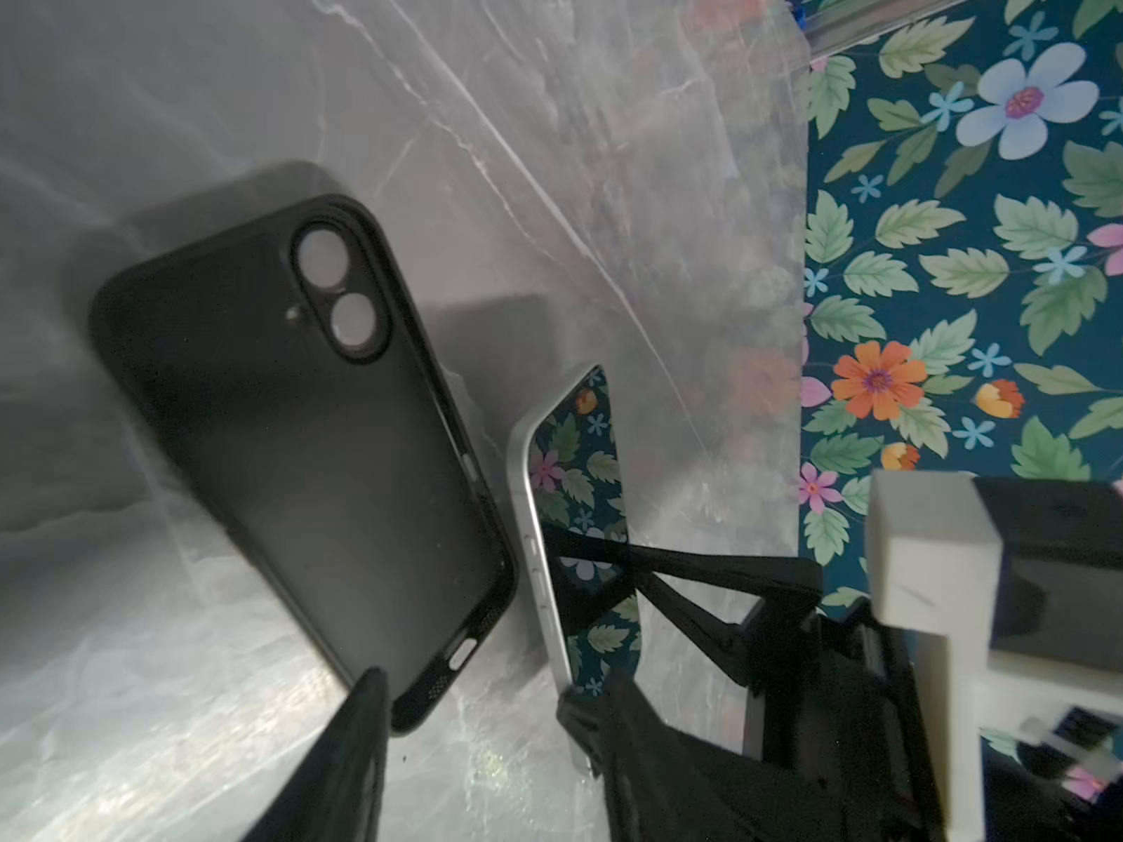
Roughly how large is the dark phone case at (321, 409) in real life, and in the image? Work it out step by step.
Actual span ≈ 15.8 cm
Opposite edges: (204, 241), (482, 639)
Span in pixels = sqrt((482 - 204)^2 + (639 - 241)^2) = 485 px
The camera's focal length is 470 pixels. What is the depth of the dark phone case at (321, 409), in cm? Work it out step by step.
Depth = focal length * actual span / span in pixels = 470 * 15.8 / 485 = 15.3 cm
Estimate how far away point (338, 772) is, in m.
0.066
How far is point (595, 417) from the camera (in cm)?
19.3
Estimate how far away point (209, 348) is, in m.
0.118
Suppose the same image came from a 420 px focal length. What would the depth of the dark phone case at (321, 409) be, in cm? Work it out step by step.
Depth = focal length * actual span / span in pixels = 420 * 15.8 / 485 = 13.7 cm
